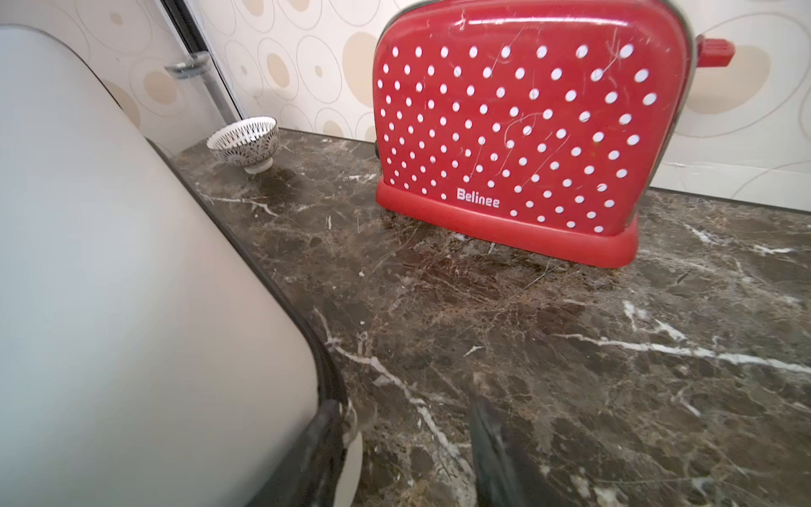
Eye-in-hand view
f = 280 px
What advance is still needed to bring the fingertips level with the red dotted toaster at (528,97) (m)? Answer: Roughly 0.172 m ahead of the tips.
How far should you strafe to line up with the red dotted toaster at (528,97) (m)? Answer: Something like 0.089 m to the right.
up or down in the cam view to aim at the red dotted toaster at (528,97) Answer: Up, as the camera sees it.
